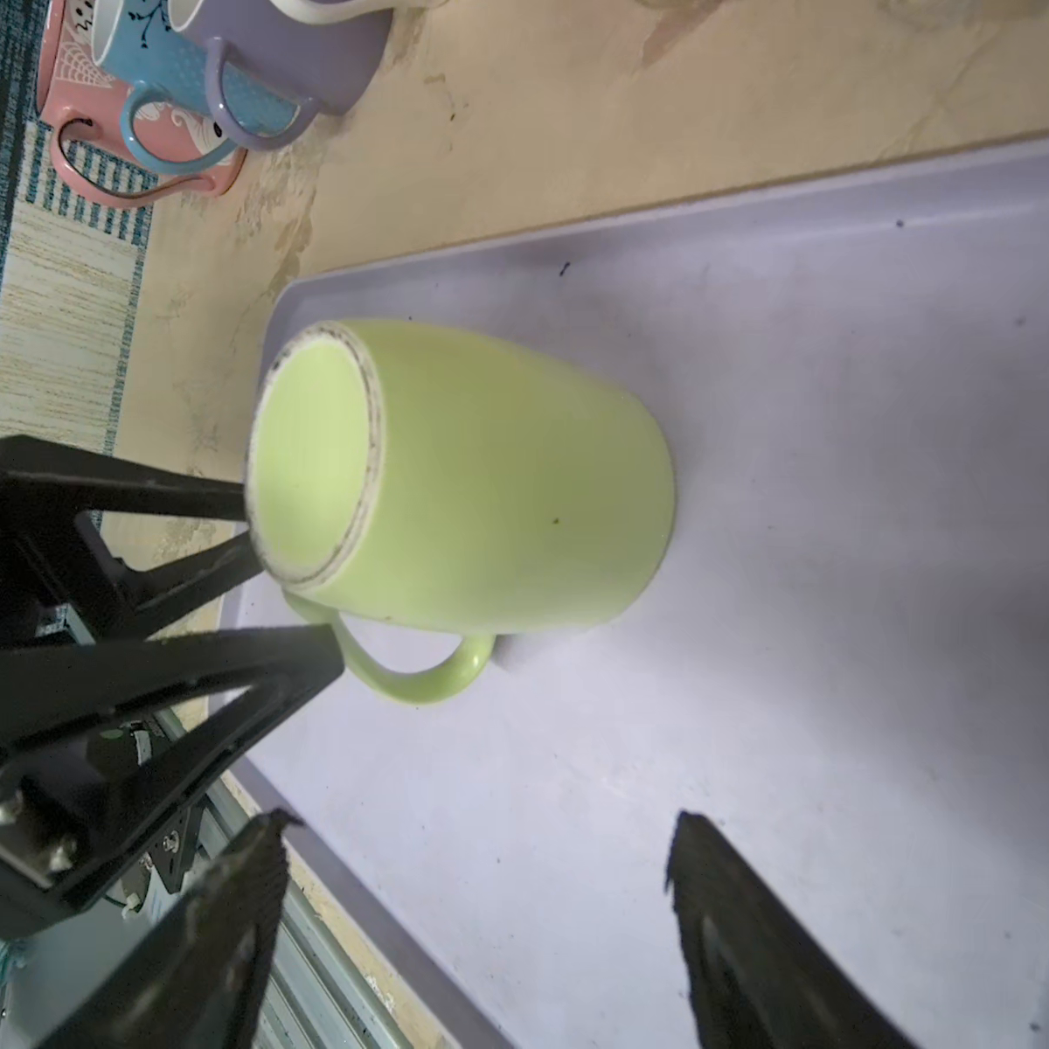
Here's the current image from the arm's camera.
<question>A laser rangefinder at the camera fires one pulse that strikes both the handle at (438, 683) and the mug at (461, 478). Does the reflection off the handle come back earlier?
(A) yes
(B) no</question>
<answer>B</answer>
<question>If a depth cutoff kept only the closer of the mug and the handle, would the mug be cut out?
(A) yes
(B) no</question>
<answer>B</answer>
<question>Which is safer from a crop that removes the top part of the photo, the mug or the handle?
(A) the handle
(B) the mug</question>
<answer>A</answer>
